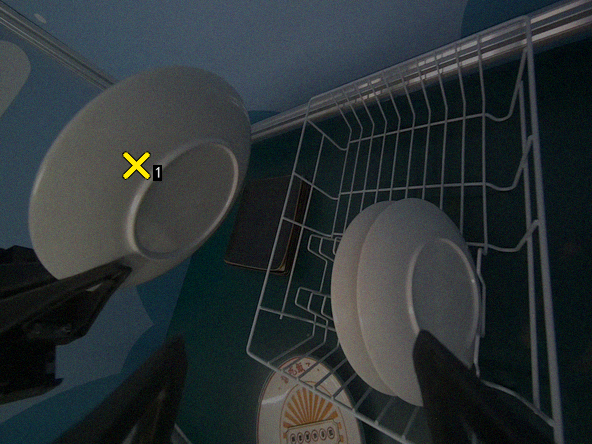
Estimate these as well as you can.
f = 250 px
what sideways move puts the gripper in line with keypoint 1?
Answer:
104 mm to the left
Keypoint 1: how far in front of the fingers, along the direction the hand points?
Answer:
about 94 mm
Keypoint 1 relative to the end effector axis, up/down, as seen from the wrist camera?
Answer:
38 mm up
